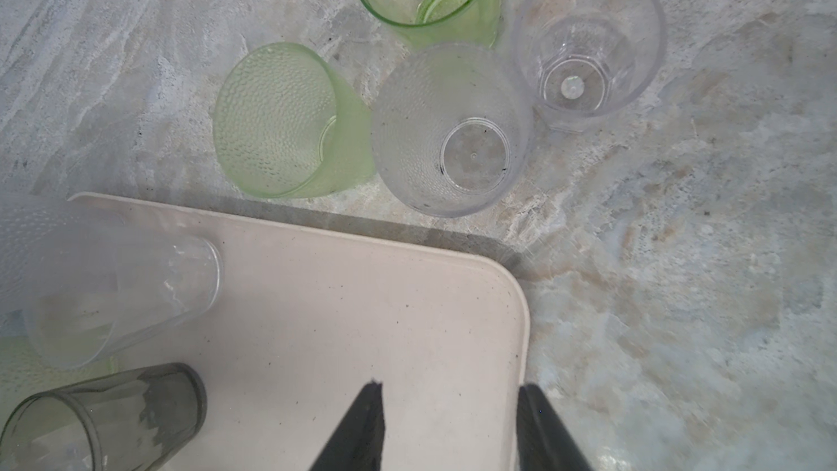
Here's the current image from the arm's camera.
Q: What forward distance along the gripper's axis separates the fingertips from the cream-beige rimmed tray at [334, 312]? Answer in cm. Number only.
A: 13.3
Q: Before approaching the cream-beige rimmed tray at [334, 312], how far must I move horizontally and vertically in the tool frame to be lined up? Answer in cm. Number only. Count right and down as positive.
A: (-7.6, 9.8)
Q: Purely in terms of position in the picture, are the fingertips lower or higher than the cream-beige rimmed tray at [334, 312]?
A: lower
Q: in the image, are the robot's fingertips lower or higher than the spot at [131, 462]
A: higher
